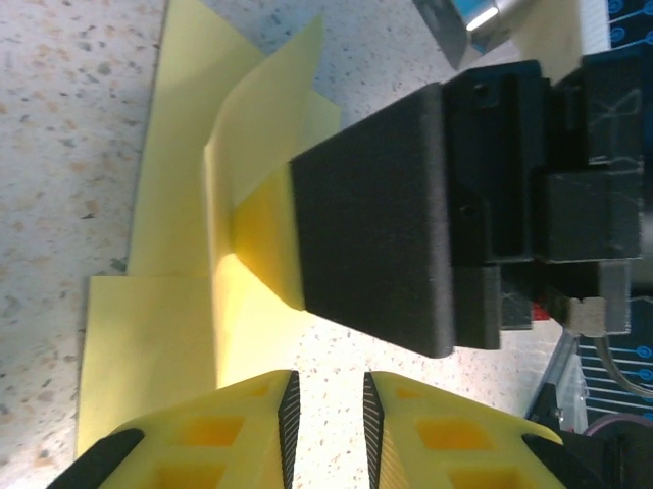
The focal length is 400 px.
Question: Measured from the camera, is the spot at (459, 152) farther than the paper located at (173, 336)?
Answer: No

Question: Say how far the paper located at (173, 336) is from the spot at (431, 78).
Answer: 25.3 centimeters

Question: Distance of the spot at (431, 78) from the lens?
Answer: 28.8 centimeters

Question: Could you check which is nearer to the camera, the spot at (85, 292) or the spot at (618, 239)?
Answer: The spot at (618, 239)

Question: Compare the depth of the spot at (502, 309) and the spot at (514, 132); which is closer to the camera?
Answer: The spot at (514, 132)

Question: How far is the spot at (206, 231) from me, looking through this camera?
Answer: 13.8 centimeters

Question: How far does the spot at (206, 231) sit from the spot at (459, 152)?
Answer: 8.8 centimeters

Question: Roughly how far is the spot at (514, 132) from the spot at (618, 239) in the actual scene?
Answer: 3.0 centimeters

